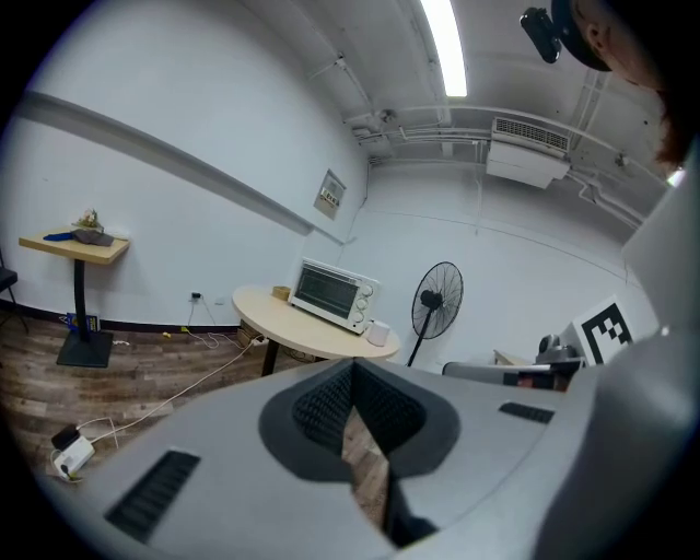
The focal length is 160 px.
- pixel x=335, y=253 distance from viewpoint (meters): 2.3
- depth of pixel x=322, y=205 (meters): 1.8
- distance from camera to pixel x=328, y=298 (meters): 0.7
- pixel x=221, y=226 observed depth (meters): 1.1
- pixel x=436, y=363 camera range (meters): 1.6
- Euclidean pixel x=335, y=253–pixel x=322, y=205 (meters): 0.7
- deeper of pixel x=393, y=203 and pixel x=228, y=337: pixel x=393, y=203
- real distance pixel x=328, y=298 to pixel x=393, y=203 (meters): 2.0
